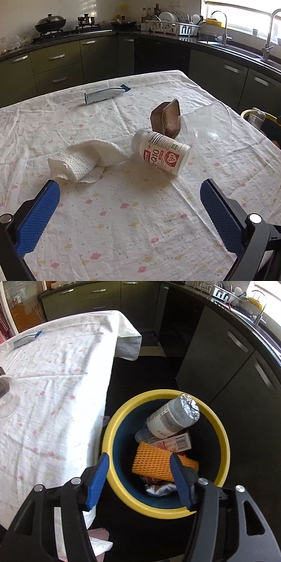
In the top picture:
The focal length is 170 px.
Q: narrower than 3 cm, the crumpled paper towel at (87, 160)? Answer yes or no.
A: no
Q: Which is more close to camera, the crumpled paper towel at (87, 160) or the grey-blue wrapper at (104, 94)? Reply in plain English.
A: Of the two, the crumpled paper towel at (87, 160) and the grey-blue wrapper at (104, 94), the one nearest the camera is the crumpled paper towel.
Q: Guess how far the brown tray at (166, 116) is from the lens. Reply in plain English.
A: The camera is separated from the brown tray at (166, 116) by 28.2 cm.
